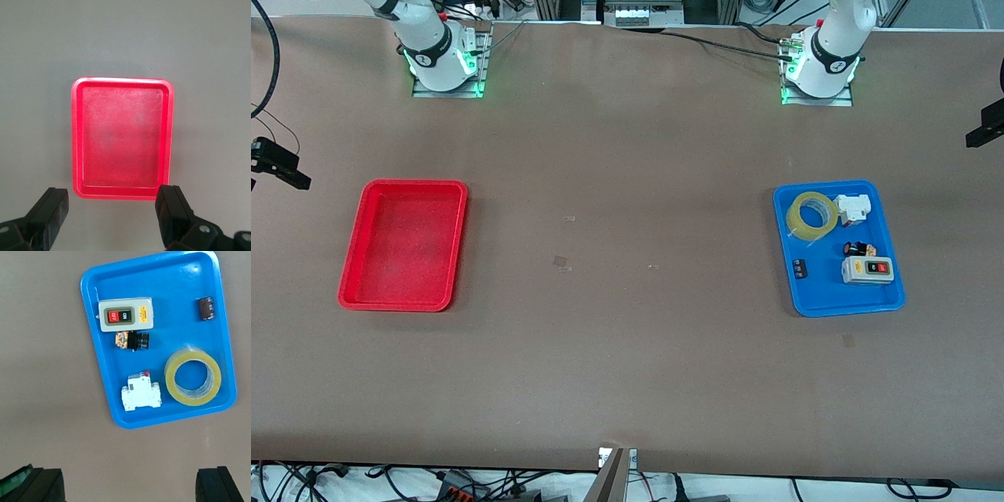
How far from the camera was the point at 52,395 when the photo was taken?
659mm

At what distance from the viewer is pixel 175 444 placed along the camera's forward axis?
67.8 centimetres

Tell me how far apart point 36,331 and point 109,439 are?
0.908ft

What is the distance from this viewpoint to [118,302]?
552 mm

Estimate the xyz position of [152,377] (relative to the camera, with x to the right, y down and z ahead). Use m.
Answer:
(0.059, 0.001, 0.639)

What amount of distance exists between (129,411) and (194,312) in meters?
0.247

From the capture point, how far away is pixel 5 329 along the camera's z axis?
0.625 meters

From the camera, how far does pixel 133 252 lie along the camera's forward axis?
1.873ft

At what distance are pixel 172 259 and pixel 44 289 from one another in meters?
0.254

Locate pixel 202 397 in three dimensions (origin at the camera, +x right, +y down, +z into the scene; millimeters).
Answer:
(153, 42, 595)

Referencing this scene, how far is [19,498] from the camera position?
0.439 ft

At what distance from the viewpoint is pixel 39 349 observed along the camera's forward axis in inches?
24.90

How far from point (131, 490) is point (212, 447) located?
0.216 m

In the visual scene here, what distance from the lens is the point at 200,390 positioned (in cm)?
61.9

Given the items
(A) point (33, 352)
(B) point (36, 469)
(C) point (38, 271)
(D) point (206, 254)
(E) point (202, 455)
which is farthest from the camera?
(E) point (202, 455)

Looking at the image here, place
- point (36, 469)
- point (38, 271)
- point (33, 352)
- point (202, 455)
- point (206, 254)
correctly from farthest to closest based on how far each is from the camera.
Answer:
point (202, 455) → point (33, 352) → point (38, 271) → point (206, 254) → point (36, 469)

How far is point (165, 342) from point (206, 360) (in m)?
0.095

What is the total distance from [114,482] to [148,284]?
0.450m

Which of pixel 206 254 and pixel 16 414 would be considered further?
pixel 16 414

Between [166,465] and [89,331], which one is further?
[166,465]

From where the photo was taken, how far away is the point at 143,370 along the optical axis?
0.636 meters

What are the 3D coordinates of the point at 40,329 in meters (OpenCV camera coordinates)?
(-0.168, -0.095, 0.621)

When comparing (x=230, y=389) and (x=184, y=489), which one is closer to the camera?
(x=230, y=389)
